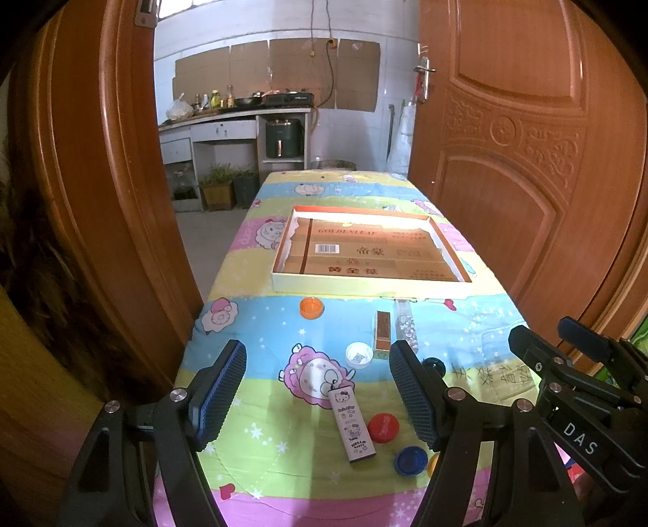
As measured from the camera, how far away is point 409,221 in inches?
20.06

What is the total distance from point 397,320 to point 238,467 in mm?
248

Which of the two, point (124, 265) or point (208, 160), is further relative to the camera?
point (208, 160)

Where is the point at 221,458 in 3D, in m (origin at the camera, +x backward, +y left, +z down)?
(-0.175, 0.092, 0.169)

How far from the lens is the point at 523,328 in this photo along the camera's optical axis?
11.7 centimetres

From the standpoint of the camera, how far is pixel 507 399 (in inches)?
8.42

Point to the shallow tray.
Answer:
[371,287]

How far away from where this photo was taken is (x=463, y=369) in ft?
0.831

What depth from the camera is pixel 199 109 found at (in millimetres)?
1412

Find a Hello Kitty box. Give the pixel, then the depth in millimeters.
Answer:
(351, 424), 205 millimeters

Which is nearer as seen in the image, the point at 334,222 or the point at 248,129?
the point at 334,222

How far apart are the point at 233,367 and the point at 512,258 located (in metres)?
0.758

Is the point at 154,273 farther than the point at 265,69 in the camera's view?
No

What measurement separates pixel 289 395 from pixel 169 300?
6.78 inches

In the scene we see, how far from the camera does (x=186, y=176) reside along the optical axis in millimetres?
1669

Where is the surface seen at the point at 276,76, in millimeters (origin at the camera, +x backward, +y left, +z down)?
(-1532, 353, -1632)

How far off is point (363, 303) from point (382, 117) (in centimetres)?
202.1

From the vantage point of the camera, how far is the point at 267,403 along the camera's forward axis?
0.742 ft

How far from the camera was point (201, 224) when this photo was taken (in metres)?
1.658
